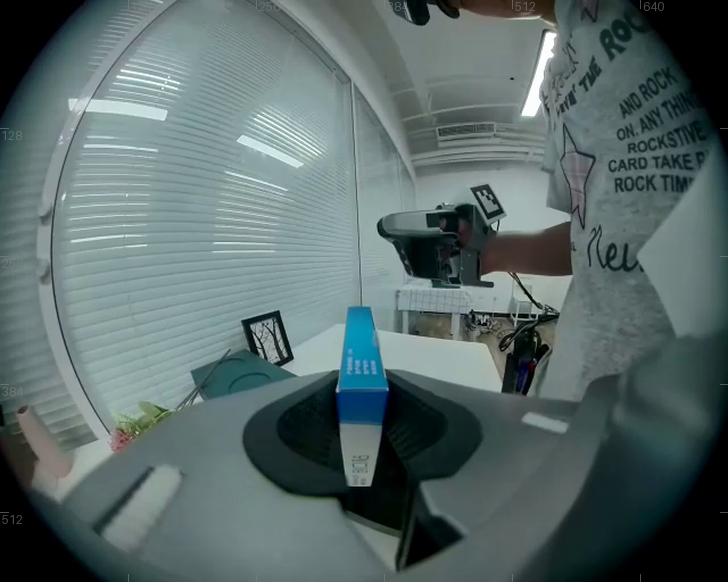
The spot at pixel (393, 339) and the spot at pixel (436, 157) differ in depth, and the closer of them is the spot at pixel (393, 339).
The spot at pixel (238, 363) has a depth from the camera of 31.9 centimeters.
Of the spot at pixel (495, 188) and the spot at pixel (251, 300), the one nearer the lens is the spot at pixel (251, 300).
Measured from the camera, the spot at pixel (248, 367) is 30.7 centimeters away.
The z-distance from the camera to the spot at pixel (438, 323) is 275.4 centimeters.
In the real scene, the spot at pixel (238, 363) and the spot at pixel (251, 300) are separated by 17.9 centimeters, point to point.
